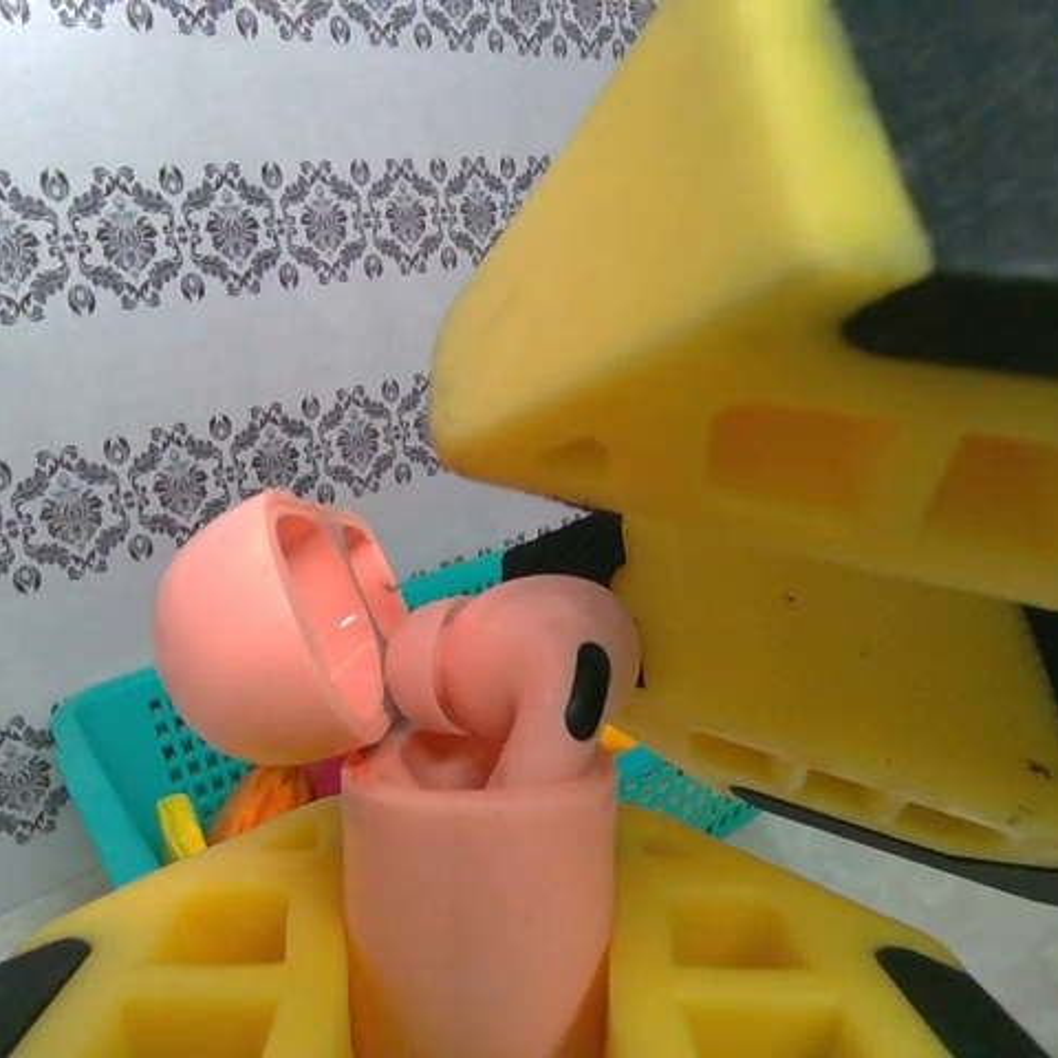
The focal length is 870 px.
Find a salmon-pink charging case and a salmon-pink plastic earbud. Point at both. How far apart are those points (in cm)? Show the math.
Salmon-pink charging case: pixel (281, 607), depth ~ 5.7 cm
Salmon-pink plastic earbud: pixel (525, 666), depth ~ 6.5 cm
Offset across the image ~ 1.7 cm
Depth offset = 6.5 - 5.7 = 0.8 cm
Straight-line distance = sqrt(offset across the image**2 + depth offset**2) = sqrt(1.7**2 + 0.8**2) = 1.9 cm
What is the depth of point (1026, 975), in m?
0.351
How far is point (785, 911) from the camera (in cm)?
6.7
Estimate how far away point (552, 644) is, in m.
0.066
